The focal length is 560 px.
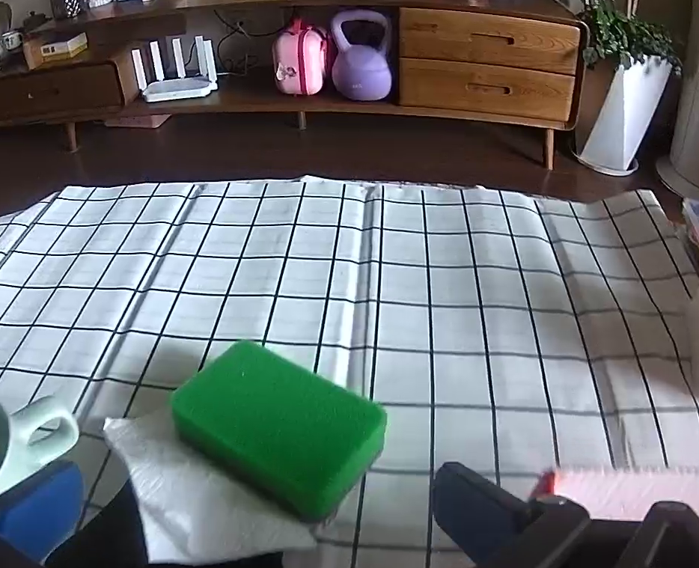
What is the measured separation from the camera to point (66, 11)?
1530 millimetres

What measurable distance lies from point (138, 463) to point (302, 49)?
144.9 cm

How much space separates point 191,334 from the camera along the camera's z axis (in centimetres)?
38.8

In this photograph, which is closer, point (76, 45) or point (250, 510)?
point (250, 510)

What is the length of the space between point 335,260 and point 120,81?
1.444 m

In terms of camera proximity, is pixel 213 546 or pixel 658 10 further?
pixel 658 10

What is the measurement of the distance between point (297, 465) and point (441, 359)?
0.140 meters

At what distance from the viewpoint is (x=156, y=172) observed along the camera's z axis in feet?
5.185

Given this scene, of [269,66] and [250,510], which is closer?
[250,510]

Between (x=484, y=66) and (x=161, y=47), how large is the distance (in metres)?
1.008

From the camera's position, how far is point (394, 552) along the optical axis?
0.264 metres

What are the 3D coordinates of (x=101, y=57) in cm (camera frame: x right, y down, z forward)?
(-74.8, -73.3, 153.2)

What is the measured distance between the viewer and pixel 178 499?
9.41 inches

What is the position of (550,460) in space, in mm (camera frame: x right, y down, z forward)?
(122, 101, 305)

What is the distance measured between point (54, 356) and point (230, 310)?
0.137 m

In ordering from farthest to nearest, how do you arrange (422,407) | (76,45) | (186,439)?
1. (76,45)
2. (422,407)
3. (186,439)

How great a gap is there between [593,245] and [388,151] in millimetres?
1212

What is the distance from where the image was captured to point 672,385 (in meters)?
0.342

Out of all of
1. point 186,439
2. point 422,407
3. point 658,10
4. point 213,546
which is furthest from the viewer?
point 658,10

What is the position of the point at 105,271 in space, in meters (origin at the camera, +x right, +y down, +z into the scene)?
(-0.206, -0.013, 0.443)

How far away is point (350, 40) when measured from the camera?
152.5cm

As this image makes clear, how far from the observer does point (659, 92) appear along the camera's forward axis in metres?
1.438

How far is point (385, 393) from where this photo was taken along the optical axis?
347 millimetres
